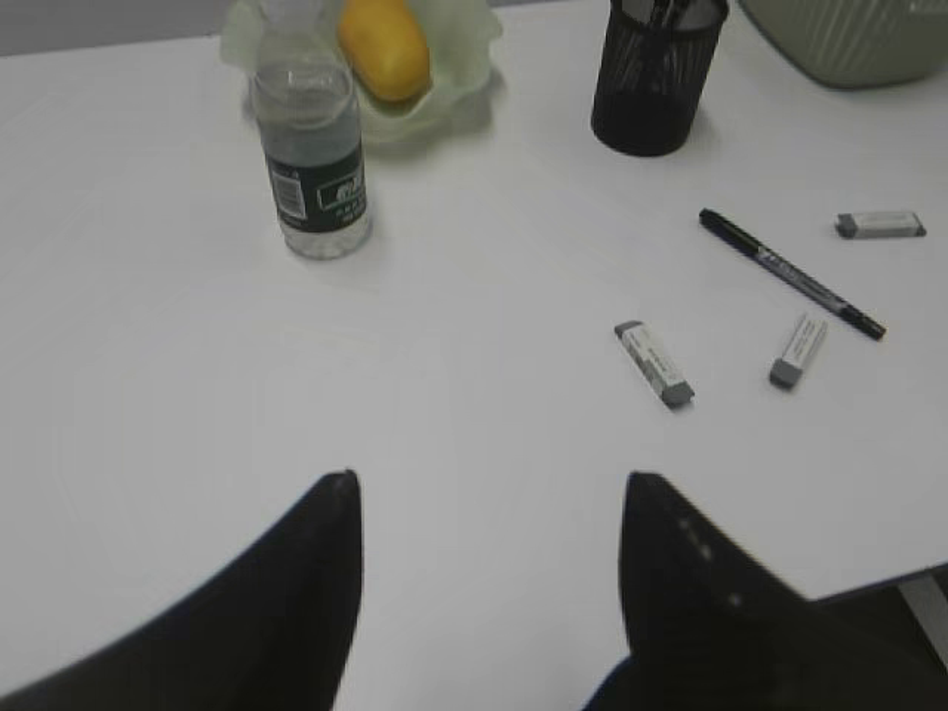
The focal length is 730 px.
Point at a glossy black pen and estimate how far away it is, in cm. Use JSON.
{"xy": [748, 245], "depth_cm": 49.0}
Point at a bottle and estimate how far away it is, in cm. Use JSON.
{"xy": [301, 88], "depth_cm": 38.8}
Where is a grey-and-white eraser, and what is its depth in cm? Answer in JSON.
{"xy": [791, 363], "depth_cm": 42.5}
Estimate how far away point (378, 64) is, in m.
0.546
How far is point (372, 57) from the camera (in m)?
0.552
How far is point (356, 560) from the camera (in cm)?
11.3
